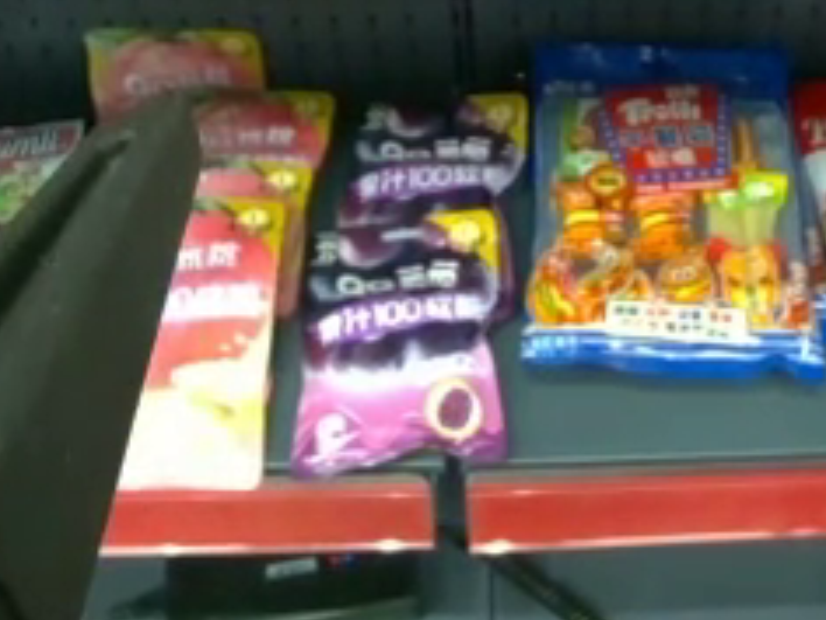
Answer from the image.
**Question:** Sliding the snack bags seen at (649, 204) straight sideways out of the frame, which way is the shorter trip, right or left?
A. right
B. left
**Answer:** A. right

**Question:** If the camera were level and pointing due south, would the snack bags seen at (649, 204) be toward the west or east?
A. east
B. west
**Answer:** B. west

